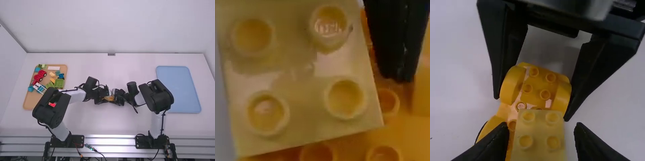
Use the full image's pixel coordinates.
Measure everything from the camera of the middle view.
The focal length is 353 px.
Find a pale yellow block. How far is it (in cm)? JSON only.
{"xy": [288, 80], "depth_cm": 7.6}
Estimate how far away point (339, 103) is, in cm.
7.7
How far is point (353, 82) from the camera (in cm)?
7.6
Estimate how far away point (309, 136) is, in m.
0.075
